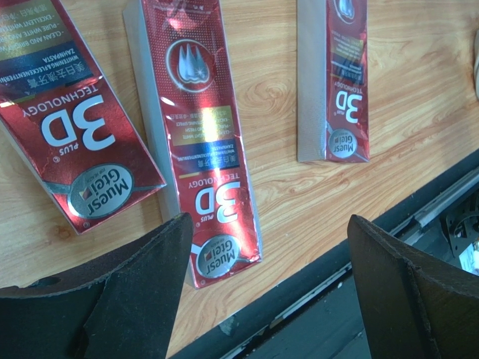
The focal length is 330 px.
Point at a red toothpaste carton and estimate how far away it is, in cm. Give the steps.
Position in the image: (19, 51)
Endpoints: (2, 125), (98, 67)
Apparent size = sqrt((98 - 2)**2 + (125 - 67)**2) = 112 px
Physical size ~ 5.6 cm
Depth = focal length * physical size / apparent size = 330 * 5.6 / 112 = 16.5 cm
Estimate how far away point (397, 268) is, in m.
0.092
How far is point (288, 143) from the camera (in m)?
0.305
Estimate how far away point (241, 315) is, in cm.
29.1
